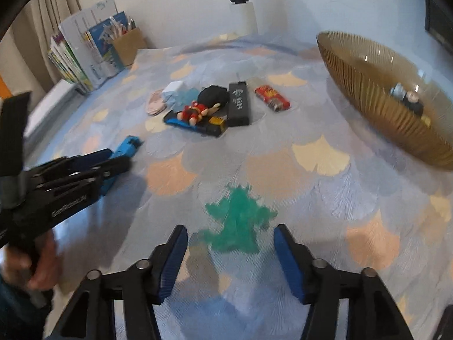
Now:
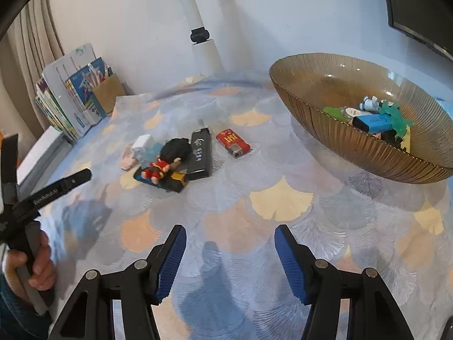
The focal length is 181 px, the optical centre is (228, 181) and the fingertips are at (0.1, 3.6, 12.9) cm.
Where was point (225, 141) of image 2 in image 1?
[264, 95]
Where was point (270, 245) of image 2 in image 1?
[313, 195]
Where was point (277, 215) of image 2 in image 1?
[318, 168]
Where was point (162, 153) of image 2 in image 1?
[200, 97]
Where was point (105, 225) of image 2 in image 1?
[127, 169]
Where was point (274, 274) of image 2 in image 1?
[316, 222]
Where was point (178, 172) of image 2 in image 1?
[218, 117]
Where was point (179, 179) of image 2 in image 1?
[218, 123]
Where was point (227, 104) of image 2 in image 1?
[263, 64]
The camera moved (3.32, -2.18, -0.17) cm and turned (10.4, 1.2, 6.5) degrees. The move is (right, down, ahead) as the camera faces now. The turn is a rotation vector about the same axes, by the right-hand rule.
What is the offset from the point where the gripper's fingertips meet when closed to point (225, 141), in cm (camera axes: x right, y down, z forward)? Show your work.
Same point in image 1: (264, 95)
Lens distortion: too large to triangulate
Estimated depth ≈ 20.9 cm
Right of the camera ≈ -0.5 cm
Down from the camera ≈ -4.7 cm
Offset = (right, down, depth) − fingertips = (-0.5, -4.7, 20.9) − (0.1, 3.6, 12.9) = (-0.6, -8.3, 8.0) cm
Would the fingertips close on that exact spot? no
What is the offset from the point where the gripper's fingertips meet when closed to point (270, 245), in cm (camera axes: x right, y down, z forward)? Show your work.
Same point in image 1: (313, 195)
Lens distortion: too large to triangulate
Estimated depth ≈ 12.9 cm
Right of the camera ≈ 3.2 cm
Down from the camera ≈ 4.9 cm
Offset = (right, down, depth) − fingertips = (3.2, 4.9, 12.9) − (0.1, 3.6, 12.9) = (3.1, 1.3, 0.0) cm
Would the fingertips close on that exact spot? maybe
